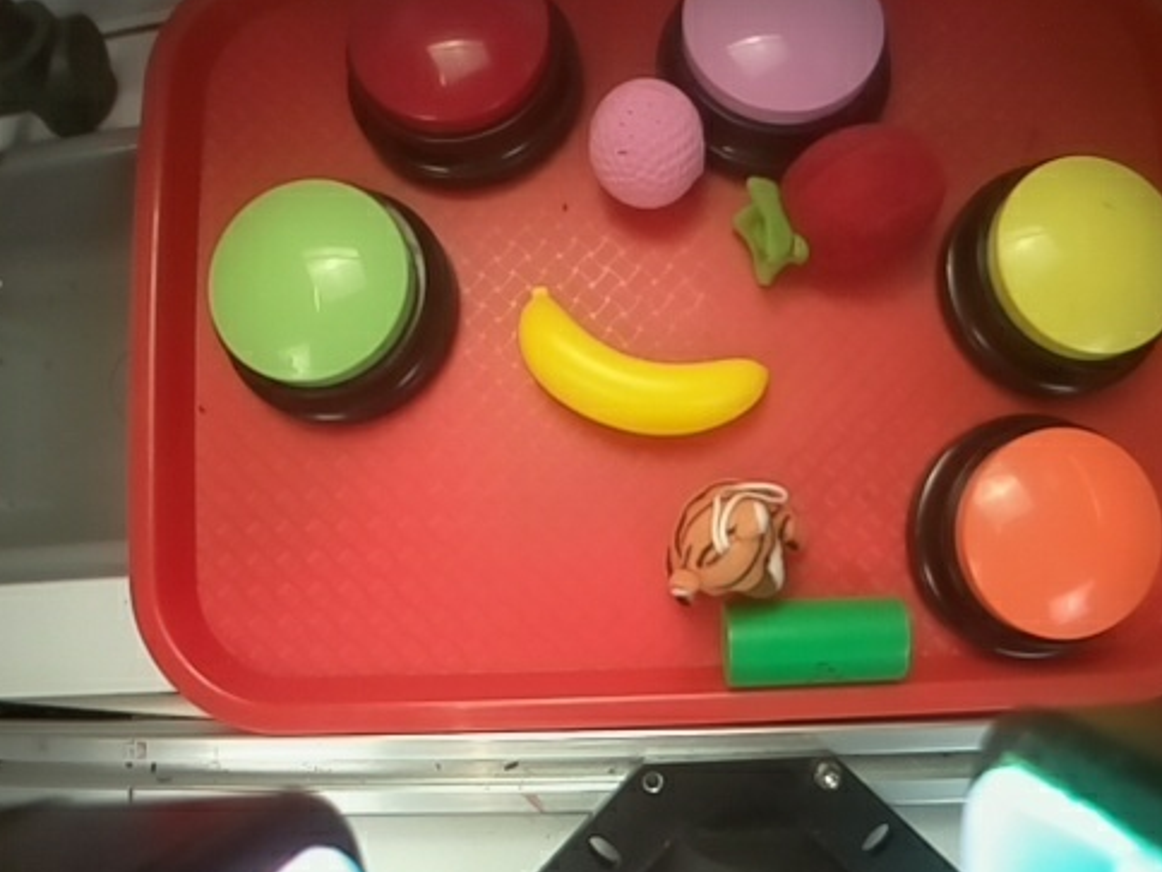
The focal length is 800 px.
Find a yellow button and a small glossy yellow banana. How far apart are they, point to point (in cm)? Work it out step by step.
Yellow button: at (1086, 260), depth ~ 26.2 cm
Small glossy yellow banana: at (642, 371), depth ~ 26.9 cm
Offset in the image plane ~ 15.5 cm
Depth offset = 26.9 - 26.2 = 0.7 cm
Distance = sqrt(offset in the image plane**2 + depth offset**2) = sqrt(15.5**2 + 0.7**2) = 15.5 cm
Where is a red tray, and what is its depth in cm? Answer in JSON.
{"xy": [426, 589], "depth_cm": 28.8}
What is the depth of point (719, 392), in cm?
27.1
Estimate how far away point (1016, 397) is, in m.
0.293
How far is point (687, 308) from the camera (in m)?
0.291
